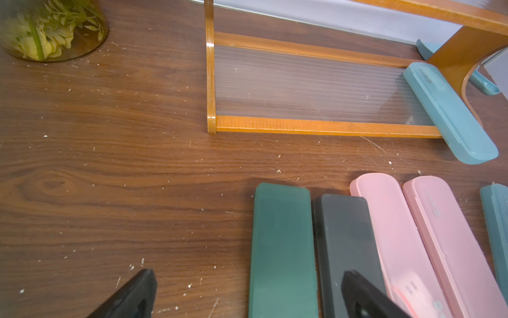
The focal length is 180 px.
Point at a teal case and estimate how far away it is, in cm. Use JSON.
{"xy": [283, 293], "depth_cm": 18.0}
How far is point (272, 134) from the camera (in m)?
0.283
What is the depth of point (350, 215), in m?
0.227
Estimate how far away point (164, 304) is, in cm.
18.0
